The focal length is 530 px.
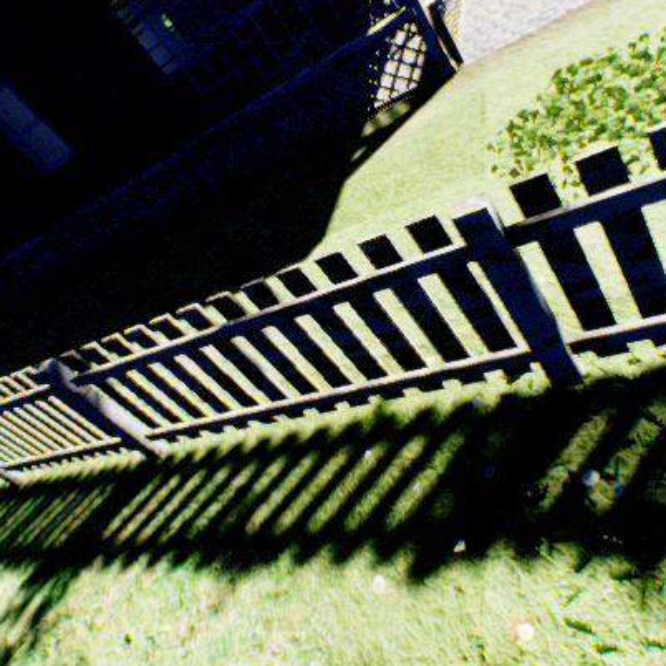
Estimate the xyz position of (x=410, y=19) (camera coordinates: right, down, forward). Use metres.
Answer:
(1.04, -4.21, 6.57)

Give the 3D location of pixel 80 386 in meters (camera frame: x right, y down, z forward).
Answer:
(-2.02, 0.40, 4.34)

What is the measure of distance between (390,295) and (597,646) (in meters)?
2.79

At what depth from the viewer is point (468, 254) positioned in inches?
99.1

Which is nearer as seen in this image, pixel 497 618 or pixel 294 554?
pixel 497 618

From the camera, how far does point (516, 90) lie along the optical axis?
562cm

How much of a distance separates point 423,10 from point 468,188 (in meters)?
3.21

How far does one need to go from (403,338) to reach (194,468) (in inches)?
91.3

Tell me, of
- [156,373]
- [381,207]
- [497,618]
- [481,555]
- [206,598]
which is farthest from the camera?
[381,207]

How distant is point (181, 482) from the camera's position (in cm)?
450

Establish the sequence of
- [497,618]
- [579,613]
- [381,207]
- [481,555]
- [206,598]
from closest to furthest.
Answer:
1. [579,613]
2. [497,618]
3. [481,555]
4. [206,598]
5. [381,207]

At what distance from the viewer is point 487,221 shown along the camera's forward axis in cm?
229

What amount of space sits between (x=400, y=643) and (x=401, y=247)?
123 inches

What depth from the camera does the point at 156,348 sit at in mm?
3730

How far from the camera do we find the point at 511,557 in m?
2.65

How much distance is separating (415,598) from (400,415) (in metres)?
1.10

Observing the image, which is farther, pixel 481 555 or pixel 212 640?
pixel 212 640

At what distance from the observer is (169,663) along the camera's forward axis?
342cm

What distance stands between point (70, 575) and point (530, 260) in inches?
171

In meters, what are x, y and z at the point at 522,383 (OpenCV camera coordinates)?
(1.12, 0.27, 3.20)

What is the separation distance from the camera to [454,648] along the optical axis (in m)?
2.56

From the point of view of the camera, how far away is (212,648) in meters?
3.31

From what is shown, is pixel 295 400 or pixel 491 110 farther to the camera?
pixel 491 110
